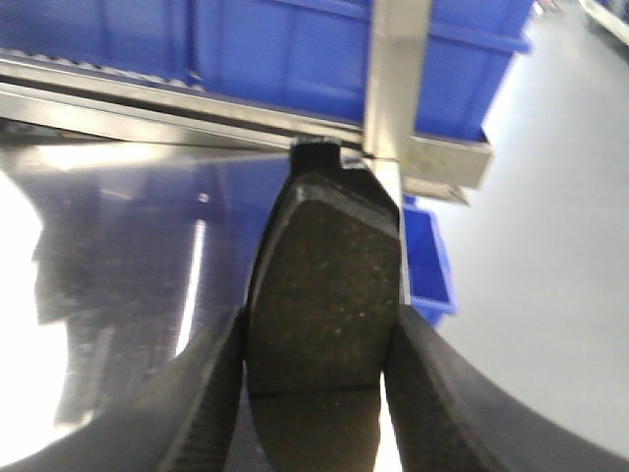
what is distance of the spot at <559, 315> to the camera
(Unit: centimeters) Number only.

158.8

is the spot at <203, 285> more distant from the lens than the spot at <83, 83>
Answer yes or no.

no

Is distance camera to the spot at <600, 418> smaller than 270 centimeters? Answer yes or no.

yes

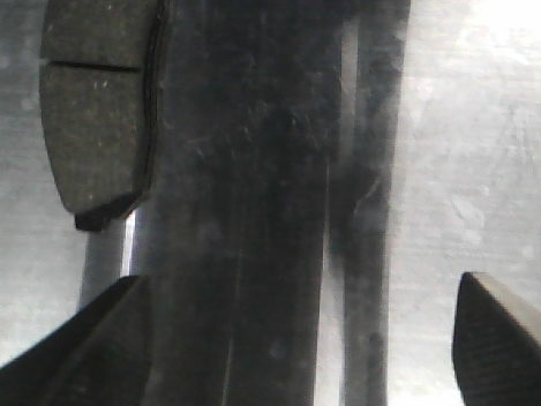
what is distance of the spot at <428, 267> to the camera
(Unit: centimeters) Number only.

20.6

is the spot at <521, 370> more distant from the lens than the spot at <40, 261>
Answer yes or no.

no

Is distance camera to the spot at <167, 163> smaller than 38 centimeters? Answer yes or no.

yes

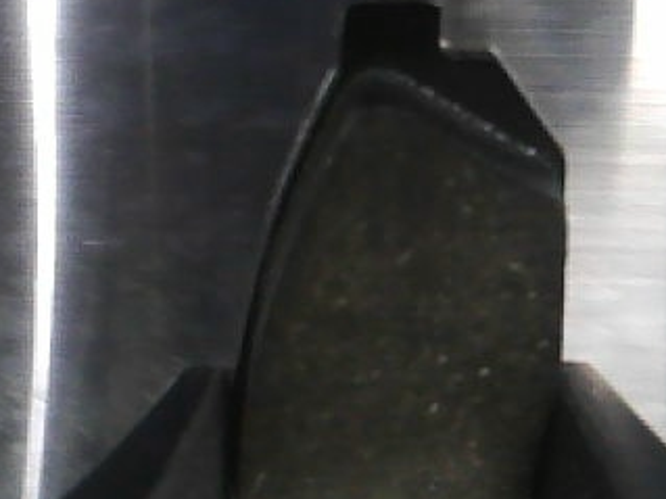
what is distance of the spot at <172, 464> to the camera
(Unit: centimeters) Number only.

9.4

Is distance camera to the spot at <330, 195> smaller than 24 centimeters? Answer yes or no.

yes

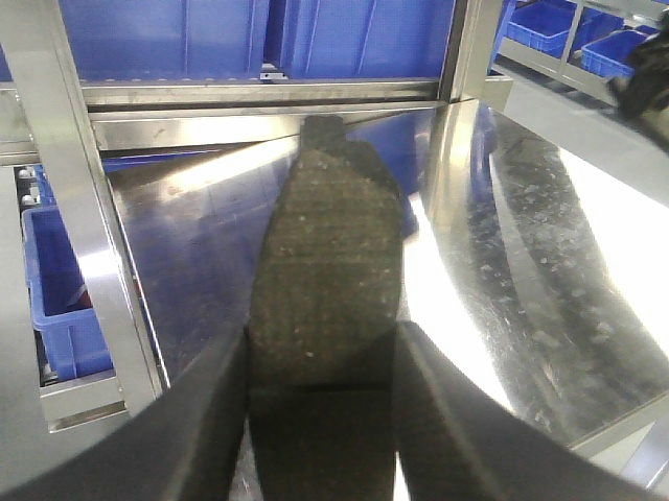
what is distance of the spot at <106, 208> to the camera
(Unit: centimeters) Number only.

66.5

Is distance camera to the spot at <135, 304> smaller than 50 centimeters? Answer yes or no.

no

